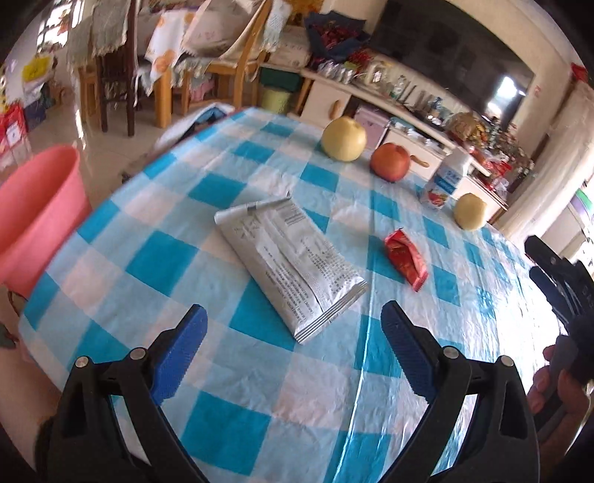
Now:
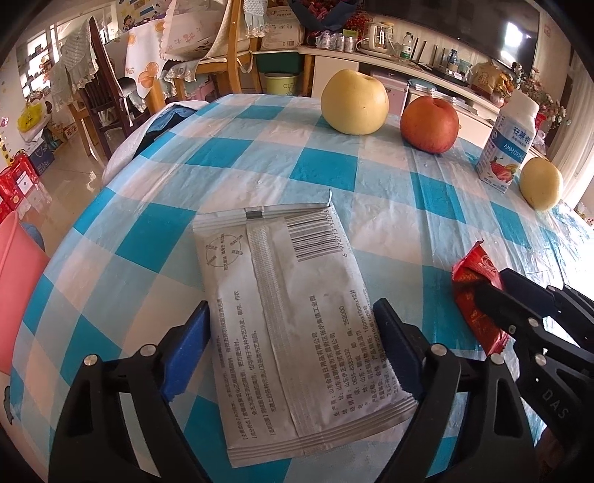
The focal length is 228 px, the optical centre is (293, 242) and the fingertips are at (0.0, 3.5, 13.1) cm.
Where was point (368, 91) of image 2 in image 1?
[355, 135]
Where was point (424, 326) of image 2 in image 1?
[368, 261]
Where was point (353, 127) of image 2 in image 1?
[340, 156]
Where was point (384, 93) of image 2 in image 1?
[364, 137]
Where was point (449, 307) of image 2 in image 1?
[383, 258]
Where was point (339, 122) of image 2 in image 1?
[331, 150]
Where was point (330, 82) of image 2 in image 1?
[332, 124]
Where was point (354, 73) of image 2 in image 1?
[348, 120]
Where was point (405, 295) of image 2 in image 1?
[358, 244]
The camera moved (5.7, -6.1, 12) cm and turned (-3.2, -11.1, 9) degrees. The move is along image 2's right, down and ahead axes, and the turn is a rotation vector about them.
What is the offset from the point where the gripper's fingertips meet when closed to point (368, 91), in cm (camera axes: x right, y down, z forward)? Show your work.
Same point in image 1: (355, 135)
Lens distortion: too large to triangulate
Depth by eye ≈ 19.0 cm
Right of the camera ≈ 7.8 cm
Down from the camera ≈ -15.7 cm
From the fingertips = (right, down, depth) - fingertips = (7.8, -15.7, 19.0) - (0.0, 3.5, 13.1) = (7.8, -19.2, 5.9) cm
Between the fingers? no
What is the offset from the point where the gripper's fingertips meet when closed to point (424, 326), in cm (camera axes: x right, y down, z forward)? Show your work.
Same point in image 1: (368, 261)
Lens distortion: too large to triangulate
Depth by eye ≈ 11.3 cm
Right of the camera ≈ 7.8 cm
Down from the camera ≈ 5.0 cm
From the fingertips = (right, down, depth) - fingertips = (7.8, 5.0, 11.3) - (0.0, 3.5, 13.1) = (7.8, 1.5, -1.8) cm
Between the fingers? no
